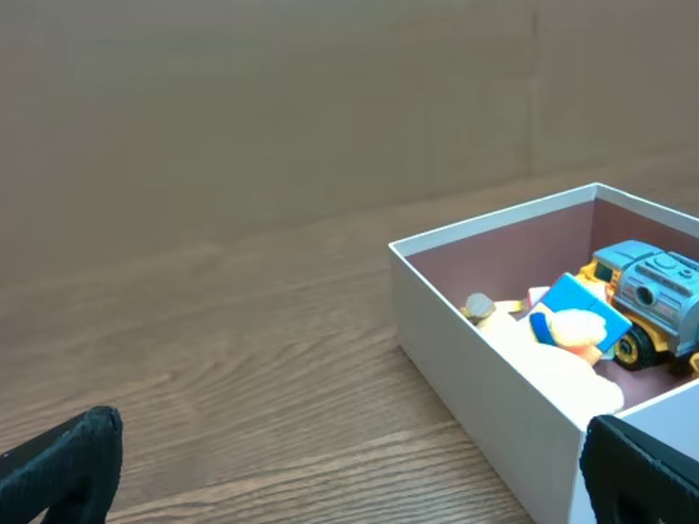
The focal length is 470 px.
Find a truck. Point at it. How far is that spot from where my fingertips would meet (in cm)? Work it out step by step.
Where the fingertips would meet: at (352, 430), depth ≈ 9.5 cm
Truck: at (672, 296), depth ≈ 28.5 cm
Ahead = object depth - fingertip depth = 28.5 - 9.5 = 19.0 cm
Right of the fingertips ≈ 19.2 cm
Down from the fingertips ≈ -1.3 cm
Straight-line distance = √(ahead² + right² + down²) = √(19.0² + 19.2² + (-1.3)²) = 27.0 cm
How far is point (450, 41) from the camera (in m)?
0.55
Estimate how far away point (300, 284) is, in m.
0.48
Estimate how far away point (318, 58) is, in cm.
53.0
